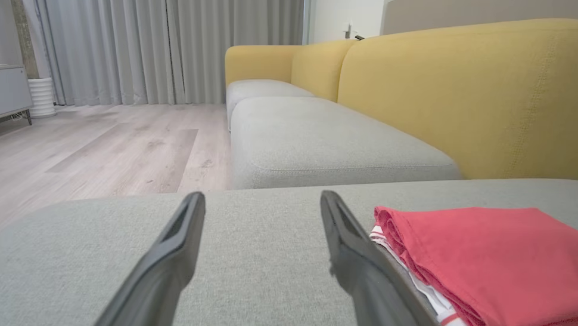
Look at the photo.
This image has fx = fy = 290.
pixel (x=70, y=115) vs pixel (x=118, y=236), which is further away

pixel (x=70, y=115)

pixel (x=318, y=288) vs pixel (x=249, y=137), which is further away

pixel (x=249, y=137)

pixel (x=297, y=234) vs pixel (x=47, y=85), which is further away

pixel (x=47, y=85)

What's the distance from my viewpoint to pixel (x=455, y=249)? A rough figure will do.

264mm

